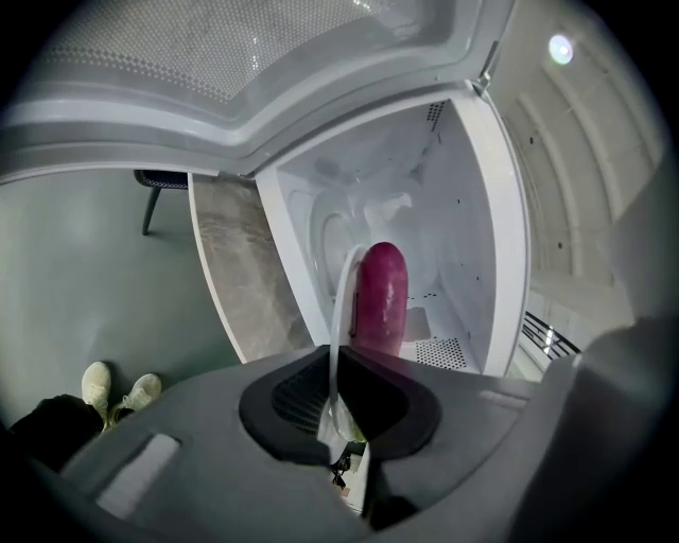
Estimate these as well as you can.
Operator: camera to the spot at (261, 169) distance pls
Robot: In camera coordinates, the spot at (261, 169) has a depth of 147 mm.
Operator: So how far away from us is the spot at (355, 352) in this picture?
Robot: From the look of it, the spot at (355, 352) is 93 mm from the camera.
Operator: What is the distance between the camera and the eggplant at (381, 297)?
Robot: The estimated depth of the eggplant at (381, 297) from the camera is 121 mm.
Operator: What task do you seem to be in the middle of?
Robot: Moving food on a plate into or out of a microwave.
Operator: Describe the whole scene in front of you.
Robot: Your gripper is holding the edge of a white plate beside a purple, eggplant-like item, in front of an open white microwave. The microwave stands on a surface with a grey, marbled look. A person's light-coloured shoes and part of a dark chair are visible on the floor to the left.
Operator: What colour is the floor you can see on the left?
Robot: The floor is a greyish green.
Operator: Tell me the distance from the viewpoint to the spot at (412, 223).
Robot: Seen from the camera, the spot at (412, 223) lies at a depth of 360 mm.
